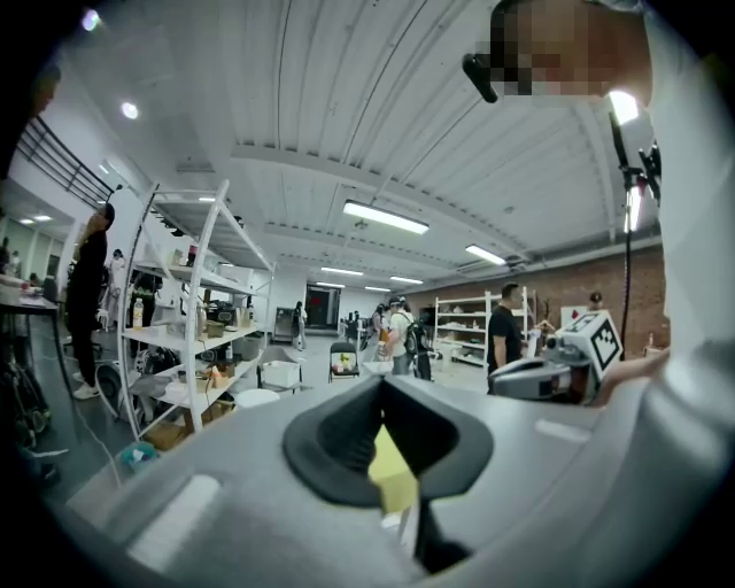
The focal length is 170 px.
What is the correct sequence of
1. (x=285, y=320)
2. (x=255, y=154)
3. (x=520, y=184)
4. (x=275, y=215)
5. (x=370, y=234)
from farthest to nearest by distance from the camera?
(x=285, y=320), (x=370, y=234), (x=275, y=215), (x=520, y=184), (x=255, y=154)

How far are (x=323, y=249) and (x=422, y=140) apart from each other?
3.577 m

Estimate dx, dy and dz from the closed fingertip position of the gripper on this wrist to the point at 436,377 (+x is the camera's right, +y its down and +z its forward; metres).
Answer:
(1.320, 1.866, 3.433)

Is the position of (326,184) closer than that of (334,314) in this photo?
Yes

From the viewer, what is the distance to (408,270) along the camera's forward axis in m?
5.470

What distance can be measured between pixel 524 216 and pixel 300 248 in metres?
4.956

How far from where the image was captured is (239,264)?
87.25 inches

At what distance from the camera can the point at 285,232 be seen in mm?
3184

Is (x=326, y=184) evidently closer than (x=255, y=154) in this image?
No

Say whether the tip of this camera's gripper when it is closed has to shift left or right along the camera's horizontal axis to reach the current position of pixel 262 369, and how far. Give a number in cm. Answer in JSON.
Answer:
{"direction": "left", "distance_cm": 127.4}

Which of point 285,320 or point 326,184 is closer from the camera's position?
point 326,184

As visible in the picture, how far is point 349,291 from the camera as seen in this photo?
216.71 inches

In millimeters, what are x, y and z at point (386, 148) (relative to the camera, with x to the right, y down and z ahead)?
(90, -1483, 1489)

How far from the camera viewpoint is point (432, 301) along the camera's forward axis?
19.006 feet

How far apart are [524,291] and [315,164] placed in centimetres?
445.5

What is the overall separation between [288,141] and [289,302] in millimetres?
4785

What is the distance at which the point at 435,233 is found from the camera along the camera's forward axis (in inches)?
128.05

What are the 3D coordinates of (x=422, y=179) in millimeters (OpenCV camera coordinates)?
(550, -1397, 1900)

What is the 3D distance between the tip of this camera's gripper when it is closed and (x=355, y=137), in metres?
2.011

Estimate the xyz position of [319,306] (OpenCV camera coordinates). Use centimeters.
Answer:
(-184.6, 45.5, 535.7)

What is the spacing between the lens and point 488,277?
4423mm

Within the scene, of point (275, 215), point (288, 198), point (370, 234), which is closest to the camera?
point (288, 198)

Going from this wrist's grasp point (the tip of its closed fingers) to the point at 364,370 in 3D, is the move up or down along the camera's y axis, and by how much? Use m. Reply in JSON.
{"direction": "down", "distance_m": 1.262}

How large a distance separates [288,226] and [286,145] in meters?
2.009

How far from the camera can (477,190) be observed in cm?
191.9

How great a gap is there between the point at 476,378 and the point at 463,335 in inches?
66.49

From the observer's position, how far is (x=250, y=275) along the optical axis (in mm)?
1627
